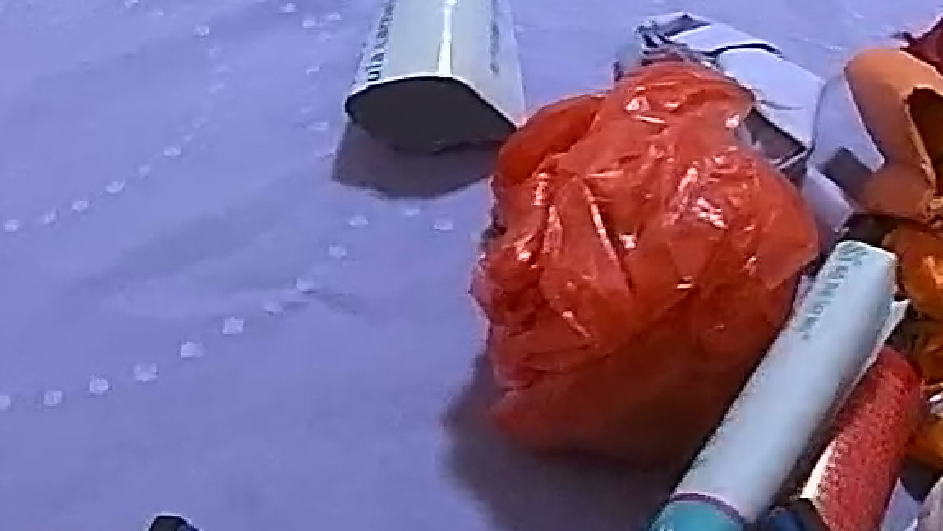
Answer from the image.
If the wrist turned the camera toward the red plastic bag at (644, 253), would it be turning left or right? right
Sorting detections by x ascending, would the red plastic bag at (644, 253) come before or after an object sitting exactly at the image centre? after
